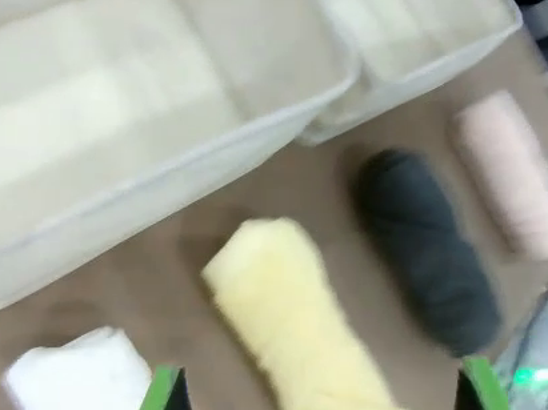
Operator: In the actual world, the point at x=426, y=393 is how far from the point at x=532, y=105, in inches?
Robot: 20.3
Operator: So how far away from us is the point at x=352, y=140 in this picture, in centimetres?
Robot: 48.6
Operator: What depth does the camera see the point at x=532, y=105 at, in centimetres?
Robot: 70.3
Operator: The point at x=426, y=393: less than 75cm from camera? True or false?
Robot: true
